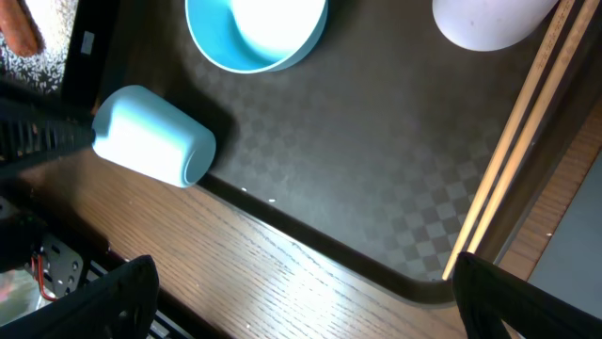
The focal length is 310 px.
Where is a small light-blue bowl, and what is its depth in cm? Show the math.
Location: (256, 36)
Edges: (192, 36), (319, 36)
Span in pixels = 319 - 192 = 127 px
Real span ≈ 10.3 cm
Depth = focal length * real span / span in pixels = 310 * 10.3 / 127 = 25.1 cm
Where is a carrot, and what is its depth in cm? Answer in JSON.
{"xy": [15, 27], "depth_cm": 35.4}
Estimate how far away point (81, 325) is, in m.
0.064
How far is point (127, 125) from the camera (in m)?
0.249
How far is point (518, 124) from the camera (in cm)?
21.5
